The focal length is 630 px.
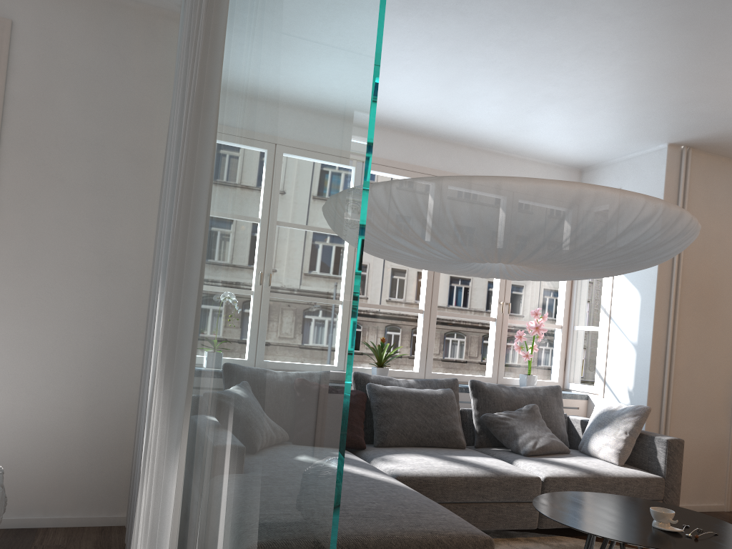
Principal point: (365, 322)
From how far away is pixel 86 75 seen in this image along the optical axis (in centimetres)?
330

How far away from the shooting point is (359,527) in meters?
2.33

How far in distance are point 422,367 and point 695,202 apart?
2.47 m

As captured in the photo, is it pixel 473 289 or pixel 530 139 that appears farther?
pixel 473 289

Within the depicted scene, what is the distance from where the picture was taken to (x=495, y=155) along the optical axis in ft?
17.5

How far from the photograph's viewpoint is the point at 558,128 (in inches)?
184

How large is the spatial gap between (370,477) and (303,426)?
2232 mm

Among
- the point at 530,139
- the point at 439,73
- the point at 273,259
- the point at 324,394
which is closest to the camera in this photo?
the point at 324,394

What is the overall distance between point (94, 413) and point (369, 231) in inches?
76.4

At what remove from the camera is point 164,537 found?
176cm

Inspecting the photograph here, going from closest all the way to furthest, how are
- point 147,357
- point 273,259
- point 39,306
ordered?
point 273,259
point 147,357
point 39,306

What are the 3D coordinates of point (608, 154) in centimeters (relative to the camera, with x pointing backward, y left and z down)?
(-515, -198, -137)

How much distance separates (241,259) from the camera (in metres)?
1.58

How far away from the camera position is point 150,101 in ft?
11.2

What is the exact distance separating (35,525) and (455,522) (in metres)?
2.18

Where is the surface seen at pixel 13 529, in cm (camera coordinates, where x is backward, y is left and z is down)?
(-318, 177, 104)

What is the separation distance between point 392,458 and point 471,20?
241cm

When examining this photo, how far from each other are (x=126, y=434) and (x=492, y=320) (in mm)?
3119

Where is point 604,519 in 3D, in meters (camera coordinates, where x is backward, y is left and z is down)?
(-2.58, -0.97, 0.80)

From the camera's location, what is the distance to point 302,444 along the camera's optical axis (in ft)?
3.11

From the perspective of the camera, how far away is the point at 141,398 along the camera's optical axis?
9.55ft

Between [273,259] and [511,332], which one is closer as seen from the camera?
[273,259]
